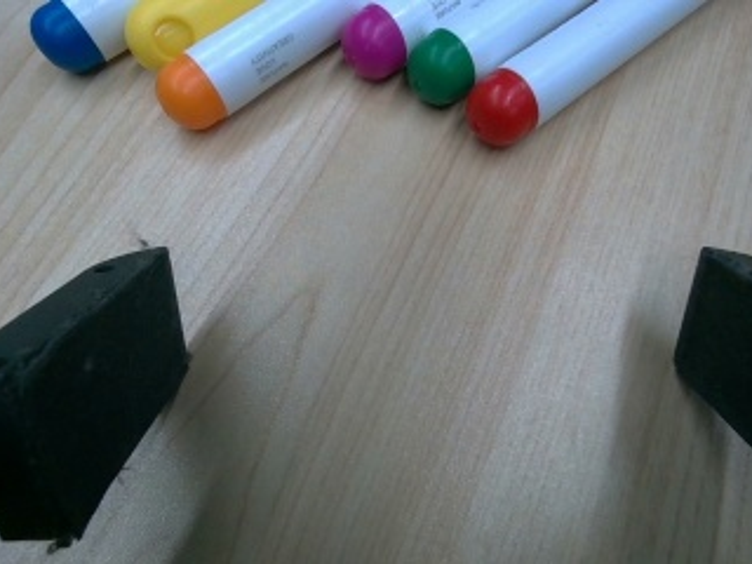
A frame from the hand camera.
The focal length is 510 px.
Input: If this photo were flipped top-to-bottom, on which side would the blue marker at (76, 27) appear, right or left?
Output: left
Input: If the photo is flipped horizontally, on which side of the green-capped marker at (438, 66) would the blue marker at (76, 27) appear: right or left?
Output: right
